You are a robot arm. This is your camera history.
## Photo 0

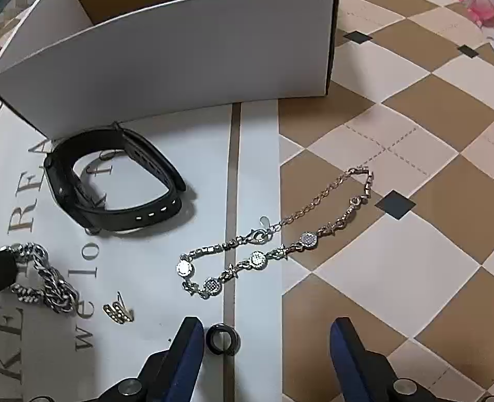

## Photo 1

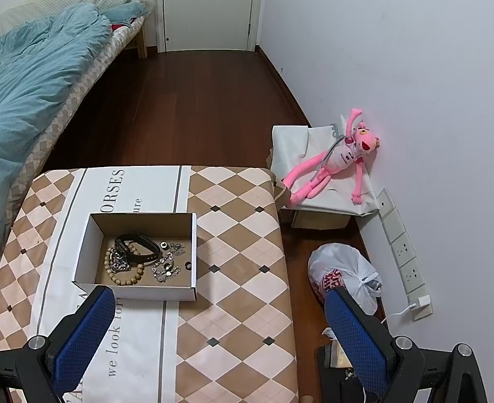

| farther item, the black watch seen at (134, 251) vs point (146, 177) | point (146, 177) |
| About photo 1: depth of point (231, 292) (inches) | 15.1 |
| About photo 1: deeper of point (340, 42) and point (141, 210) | point (340, 42) |
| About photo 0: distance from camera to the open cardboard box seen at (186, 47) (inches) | 5.2 |
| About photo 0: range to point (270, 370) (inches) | 4.6 |
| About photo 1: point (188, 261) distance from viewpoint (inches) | 15.7 |
